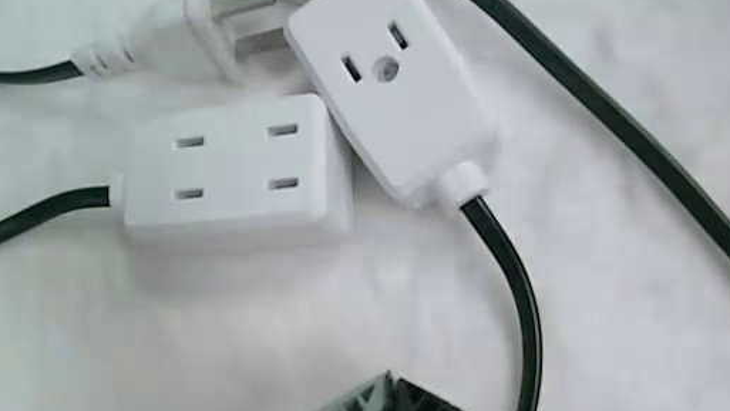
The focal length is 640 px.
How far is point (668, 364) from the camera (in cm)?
13.5
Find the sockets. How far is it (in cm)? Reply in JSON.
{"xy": [241, 168], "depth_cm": 13.7}
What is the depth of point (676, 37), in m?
0.148
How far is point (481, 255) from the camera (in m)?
0.146
